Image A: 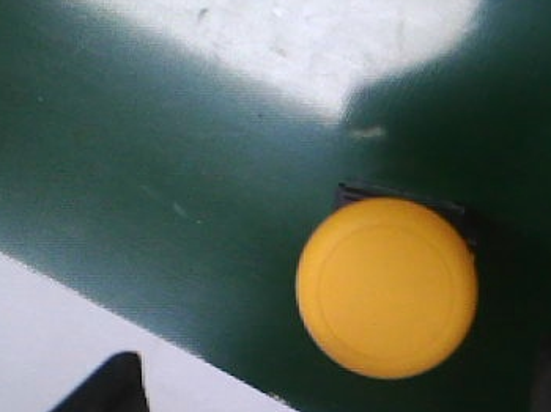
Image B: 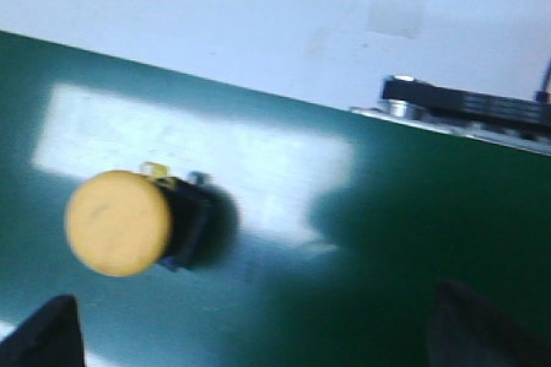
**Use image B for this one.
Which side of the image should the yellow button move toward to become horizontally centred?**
right

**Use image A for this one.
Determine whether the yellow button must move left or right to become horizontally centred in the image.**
left

